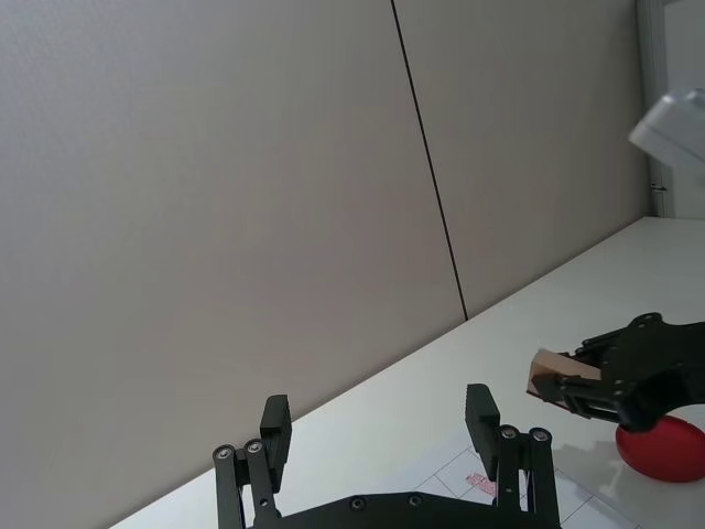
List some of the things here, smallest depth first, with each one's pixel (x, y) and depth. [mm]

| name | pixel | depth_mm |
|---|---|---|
| red bowl | [673, 451] | 323 |
| white paper sheet | [453, 468] | 366 |

